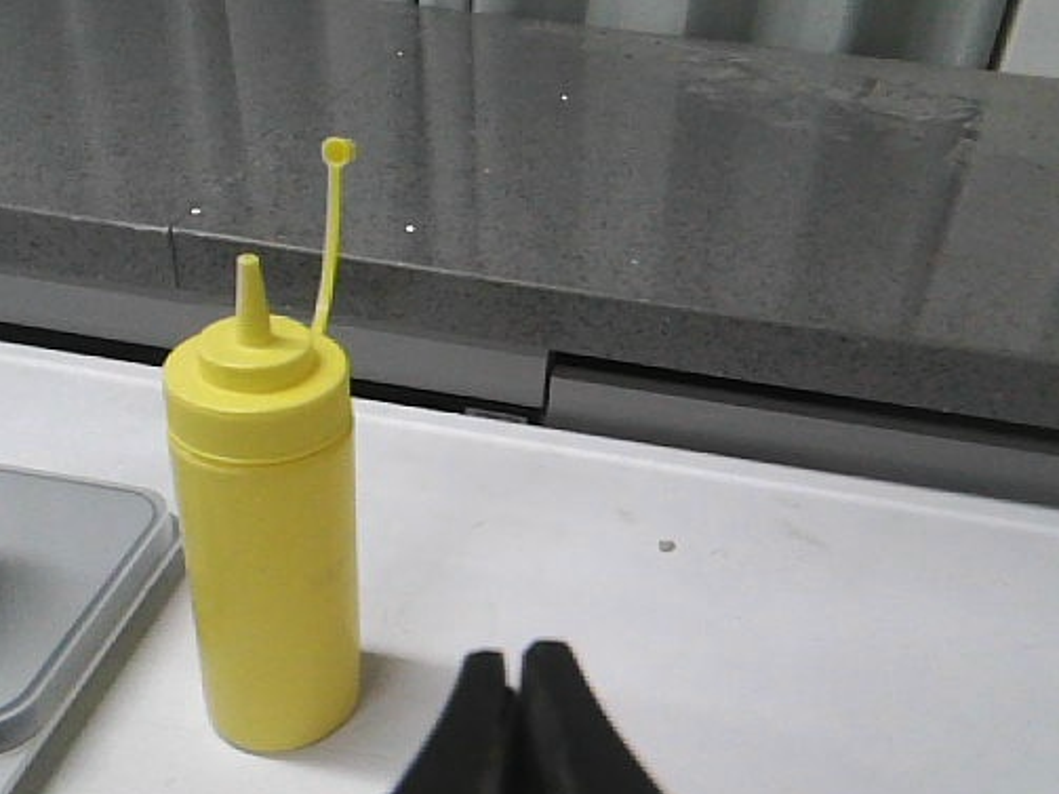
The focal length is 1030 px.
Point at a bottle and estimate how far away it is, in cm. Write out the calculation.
Location: (257, 384)
Opposite edges: (172, 447), (353, 444)
Span in pixels = sqrt((353 - 172)^2 + (447 - 444)^2) = 181 px
Physical span ≈ 5.8 cm
Depth = focal length * physical span / span in pixels = 1030 * 5.8 / 181 = 33.0 cm
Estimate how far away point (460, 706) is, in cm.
9.7
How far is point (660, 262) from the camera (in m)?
0.60
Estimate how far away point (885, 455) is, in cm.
59.6
